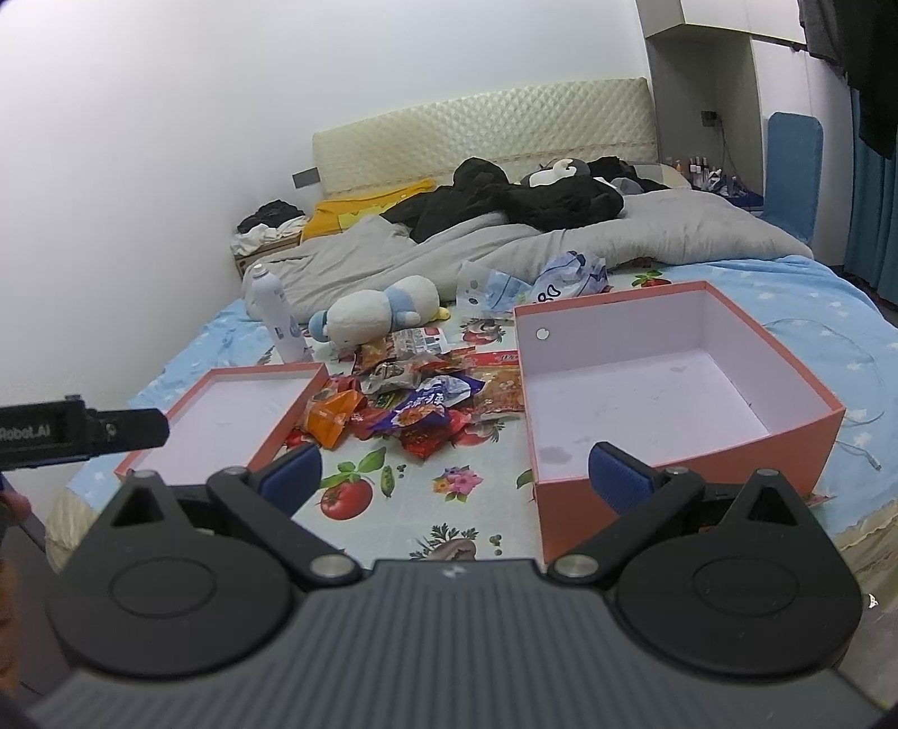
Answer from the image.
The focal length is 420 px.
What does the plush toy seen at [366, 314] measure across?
96 mm

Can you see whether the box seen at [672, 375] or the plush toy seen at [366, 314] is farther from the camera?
the plush toy

